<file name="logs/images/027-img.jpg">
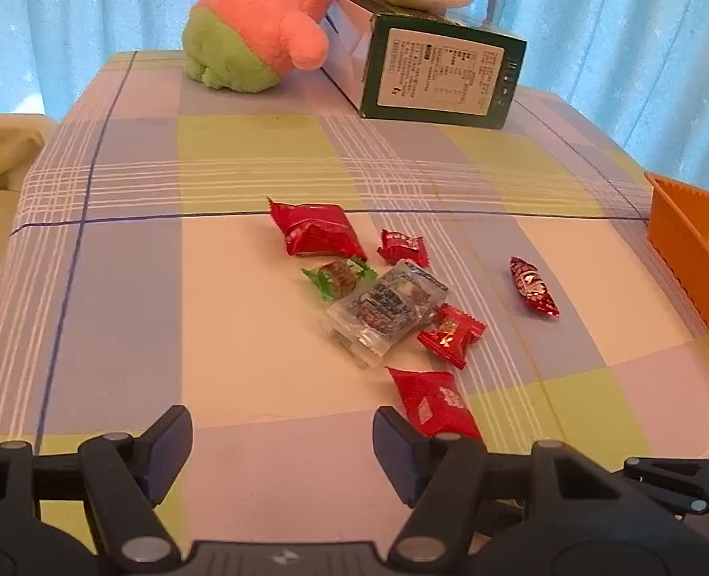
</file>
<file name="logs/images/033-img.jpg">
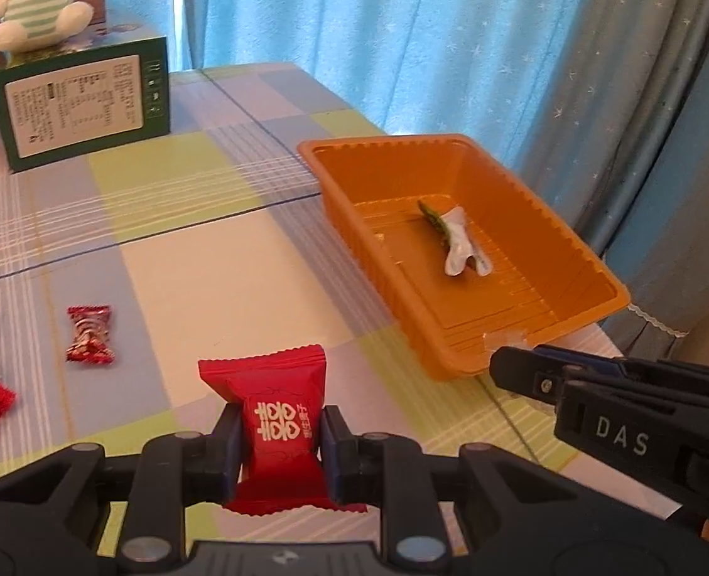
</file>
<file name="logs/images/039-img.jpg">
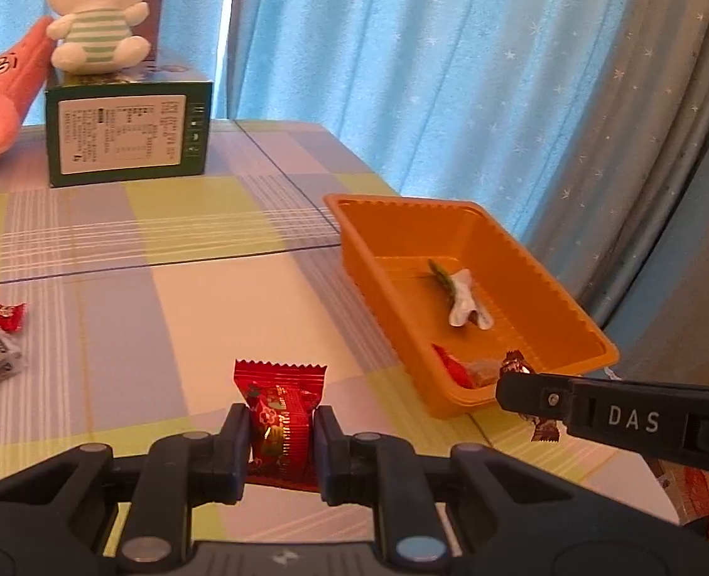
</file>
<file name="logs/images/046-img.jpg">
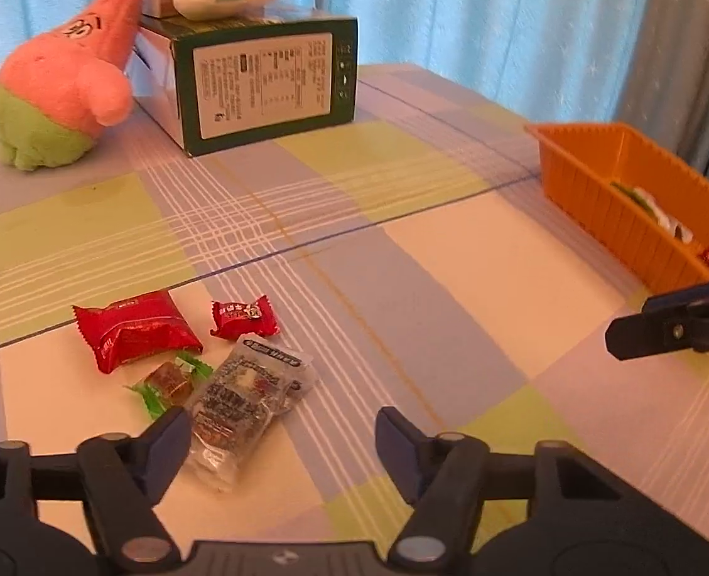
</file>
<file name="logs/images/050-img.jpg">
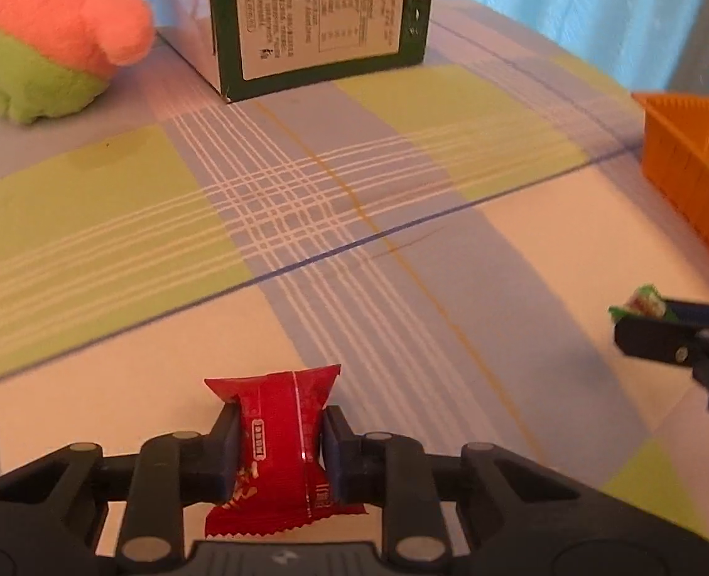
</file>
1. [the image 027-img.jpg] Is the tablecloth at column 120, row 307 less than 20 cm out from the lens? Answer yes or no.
No
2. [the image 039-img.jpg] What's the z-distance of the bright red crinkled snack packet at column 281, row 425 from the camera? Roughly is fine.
14 cm
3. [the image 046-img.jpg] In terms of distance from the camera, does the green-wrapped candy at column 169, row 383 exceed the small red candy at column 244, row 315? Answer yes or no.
No
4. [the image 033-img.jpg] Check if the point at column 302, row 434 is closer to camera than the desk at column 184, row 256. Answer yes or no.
Yes
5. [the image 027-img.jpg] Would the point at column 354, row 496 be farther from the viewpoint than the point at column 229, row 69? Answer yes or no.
No
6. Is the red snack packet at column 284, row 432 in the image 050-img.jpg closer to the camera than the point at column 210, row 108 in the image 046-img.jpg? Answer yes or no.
Yes
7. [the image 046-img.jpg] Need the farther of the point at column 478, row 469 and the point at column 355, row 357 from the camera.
The point at column 355, row 357
